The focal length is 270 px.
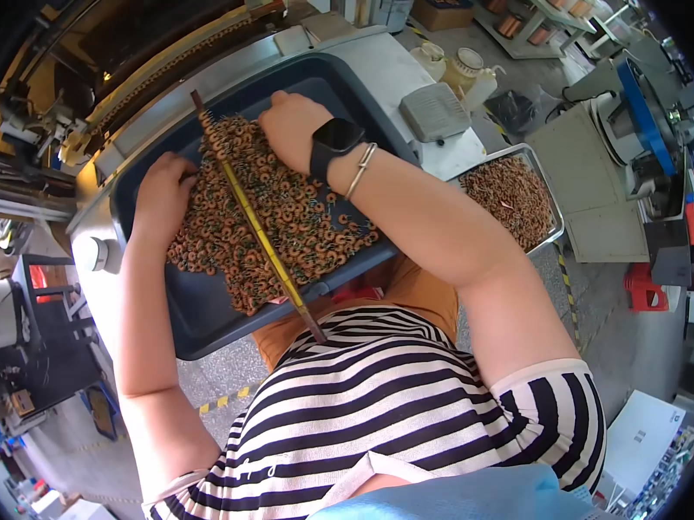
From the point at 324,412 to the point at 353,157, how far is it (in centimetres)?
21.9

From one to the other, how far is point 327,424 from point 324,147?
0.236m

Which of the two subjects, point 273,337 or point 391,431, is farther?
point 273,337

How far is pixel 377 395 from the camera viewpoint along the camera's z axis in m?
0.187

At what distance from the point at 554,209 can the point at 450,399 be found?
75.9 cm

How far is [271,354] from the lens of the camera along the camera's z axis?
1.641ft

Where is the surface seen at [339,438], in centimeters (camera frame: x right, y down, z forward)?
(-0.4, 13.5, 16.8)

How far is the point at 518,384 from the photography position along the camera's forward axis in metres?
0.153

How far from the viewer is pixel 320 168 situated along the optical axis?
0.790ft

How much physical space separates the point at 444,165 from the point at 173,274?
0.399 meters

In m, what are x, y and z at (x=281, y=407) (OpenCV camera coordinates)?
(-0.053, 0.121, 0.189)

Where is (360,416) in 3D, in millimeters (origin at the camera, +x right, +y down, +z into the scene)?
(12, 121, 180)

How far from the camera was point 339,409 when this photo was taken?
18.5 centimetres

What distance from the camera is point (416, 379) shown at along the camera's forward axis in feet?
0.615

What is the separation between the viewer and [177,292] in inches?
12.00

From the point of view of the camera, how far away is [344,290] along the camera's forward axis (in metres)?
0.997

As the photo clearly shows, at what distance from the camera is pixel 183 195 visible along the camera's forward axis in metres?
0.262

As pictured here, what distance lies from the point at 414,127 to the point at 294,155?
0.180 metres

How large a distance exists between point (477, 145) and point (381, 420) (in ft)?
1.235
